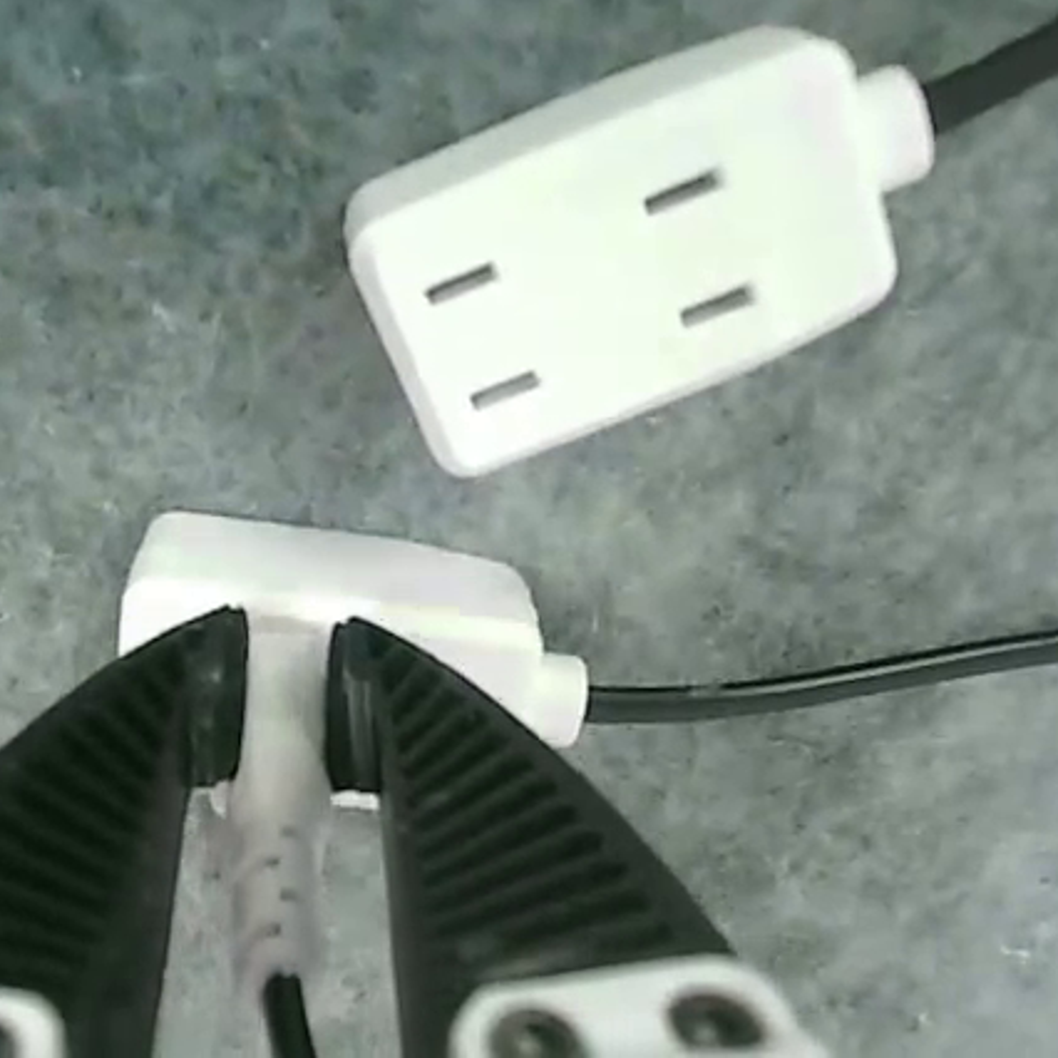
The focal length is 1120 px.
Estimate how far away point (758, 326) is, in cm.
10.8
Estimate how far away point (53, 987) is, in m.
0.081
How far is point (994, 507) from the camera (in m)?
0.137
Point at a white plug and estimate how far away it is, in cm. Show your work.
Location: (674, 224)
Edges: (597, 85), (720, 381)
Size in pixels = √((720 − 597)² + (381 − 85)²) = 321 px
True size ≈ 3.1 cm
Depth = focal length × true size / size in pixels = 1120 × 3.1 / 321 = 10.8 cm
